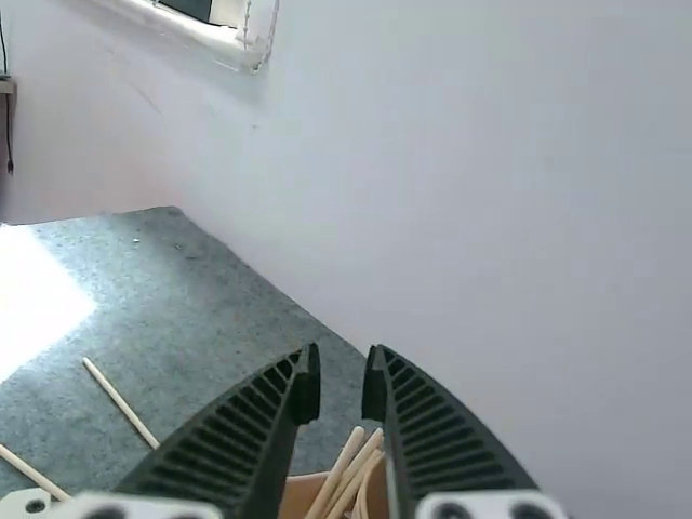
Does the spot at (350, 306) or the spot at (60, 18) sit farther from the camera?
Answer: The spot at (60, 18).
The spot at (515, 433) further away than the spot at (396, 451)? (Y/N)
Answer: Y.
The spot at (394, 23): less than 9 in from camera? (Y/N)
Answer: N.
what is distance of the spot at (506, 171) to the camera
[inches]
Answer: Approximately 18.1 in.
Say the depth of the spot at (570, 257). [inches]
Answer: Approximately 17.4 in.
